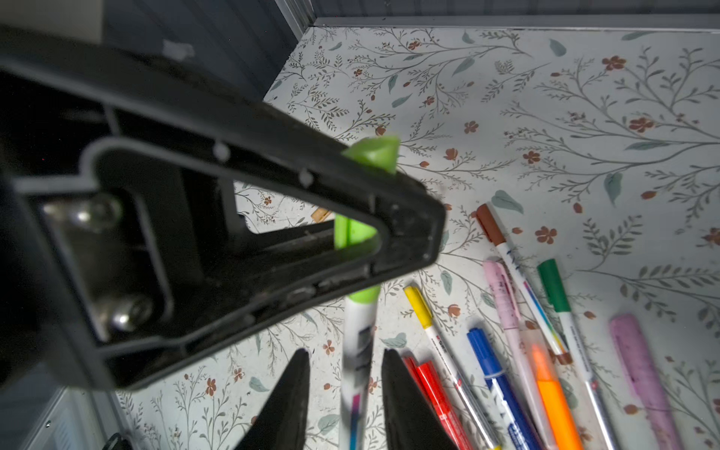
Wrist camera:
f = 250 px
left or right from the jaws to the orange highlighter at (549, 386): Right
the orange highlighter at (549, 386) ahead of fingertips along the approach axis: 0.057 meters
